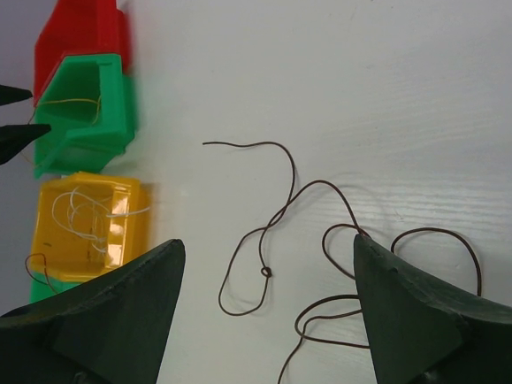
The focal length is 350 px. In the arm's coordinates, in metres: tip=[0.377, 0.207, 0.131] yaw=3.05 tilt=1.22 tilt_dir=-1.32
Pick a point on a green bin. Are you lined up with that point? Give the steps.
Green bin: at (90, 133)
Where the gripper would land if lowered straight down: (383, 254)
Gap right in the image: about -0.343 m
Gap up in the image: about 0.164 m
Image right, in the arm's axes = (cos(yaw), sin(yaw)) = (cos(3.05), sin(3.05)) = (-0.996, 0.091)
Image up, in the arm's axes = (-sin(yaw), cos(yaw)) = (-0.091, -0.996)
Move = gap right * image right + gap up * image up = -0.343 * (-0.996, 0.091) + 0.164 * (-0.091, -0.996) = (0.327, -0.195) m
New position = tip + move = (0.377, 0.207) + (0.327, -0.195) = (0.704, 0.012) m
Distance to move = sqrt(0.327^2 + (-0.195)^2) = 0.381 m
Lined up (within 0.02 m)? 0.381 >= 0.02, so no
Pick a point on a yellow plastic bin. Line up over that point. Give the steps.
Yellow plastic bin: at (93, 217)
Where the gripper would land if lowered straight down: (383, 254)
Gap right in the image: about -0.430 m
Gap up in the image: about 0.073 m
Image right, in the arm's axes = (cos(yaw), sin(yaw)) = (cos(3.05), sin(3.05)) = (-0.996, 0.091)
Image up, in the arm's axes = (-sin(yaw), cos(yaw)) = (-0.091, -0.996)
Move = gap right * image right + gap up * image up = -0.430 * (-0.996, 0.091) + 0.073 * (-0.091, -0.996) = (0.422, -0.112) m
New position = tip + move = (0.377, 0.207) + (0.422, -0.112) = (0.799, 0.095) m
Distance to move = sqrt(0.422^2 + (-0.112)^2) = 0.437 m
Lined up before the move (within 0.02 m)? 0.437 >= 0.02, so no
